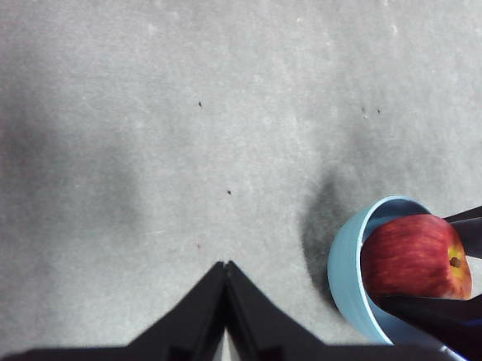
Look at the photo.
The gripper's remaining advance to be level with the bowl @ x=346, y=272 is 11.4 centimetres.
To bring the tool in line with the bowl @ x=346, y=272, nudge it right.
